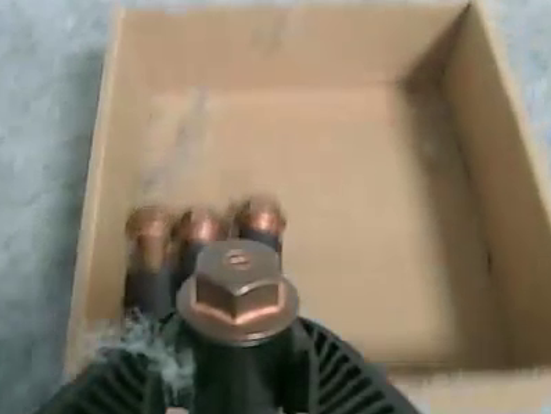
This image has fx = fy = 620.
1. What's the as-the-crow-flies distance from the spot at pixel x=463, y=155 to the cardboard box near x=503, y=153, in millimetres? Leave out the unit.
41
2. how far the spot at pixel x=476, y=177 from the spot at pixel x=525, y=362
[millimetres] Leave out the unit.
84
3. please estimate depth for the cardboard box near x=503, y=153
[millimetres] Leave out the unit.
254
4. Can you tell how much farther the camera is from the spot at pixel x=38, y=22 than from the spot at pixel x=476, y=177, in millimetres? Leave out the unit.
70
